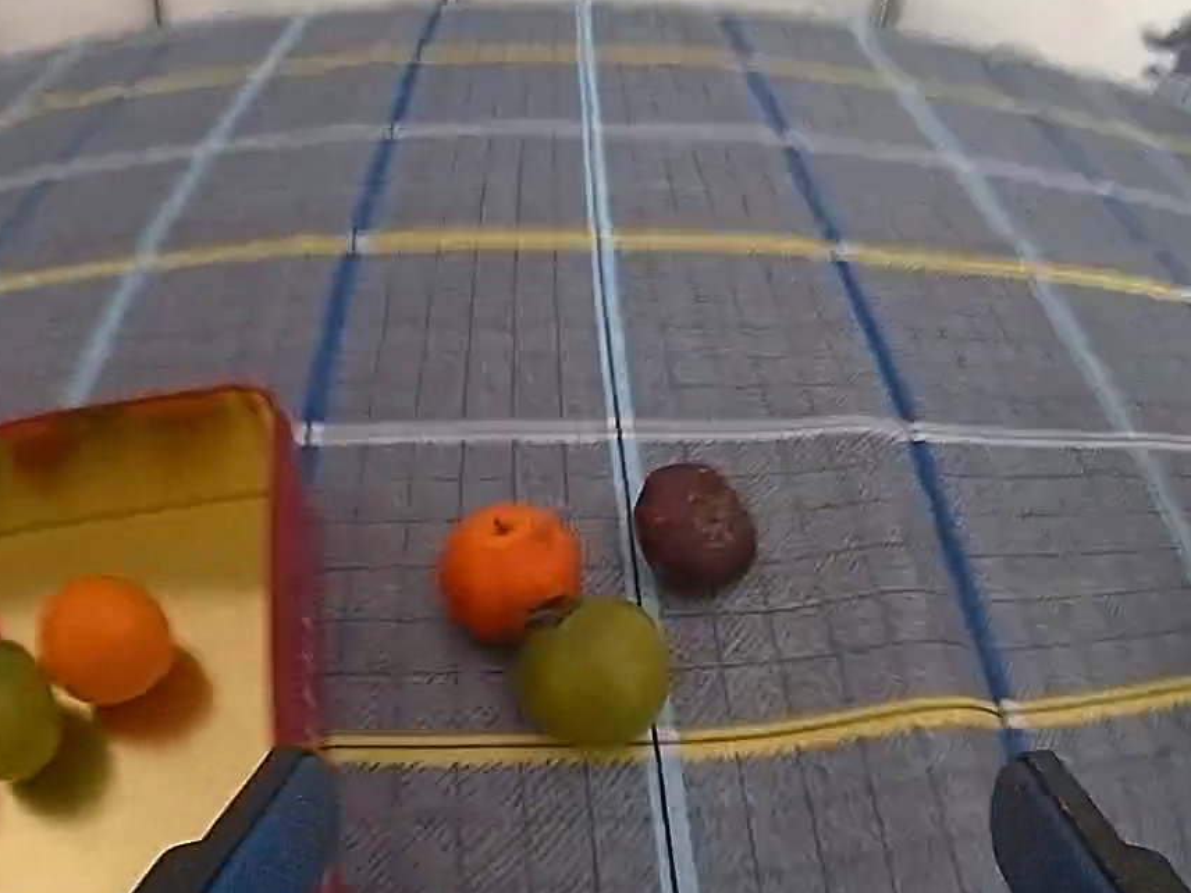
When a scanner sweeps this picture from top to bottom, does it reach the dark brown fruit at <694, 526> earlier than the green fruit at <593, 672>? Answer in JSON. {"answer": "yes"}
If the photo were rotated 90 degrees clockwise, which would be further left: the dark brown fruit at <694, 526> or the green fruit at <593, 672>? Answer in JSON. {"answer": "the green fruit"}
